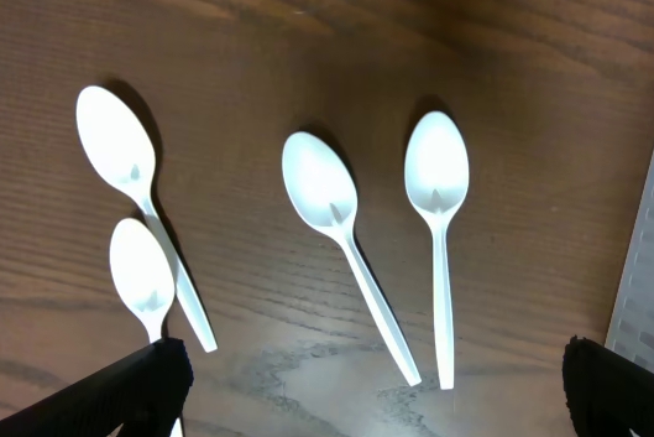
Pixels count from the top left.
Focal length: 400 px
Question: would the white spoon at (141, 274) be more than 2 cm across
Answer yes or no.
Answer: Yes

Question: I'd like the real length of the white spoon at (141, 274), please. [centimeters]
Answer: 6.8 cm

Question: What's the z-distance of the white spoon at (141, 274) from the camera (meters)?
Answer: 0.237 m

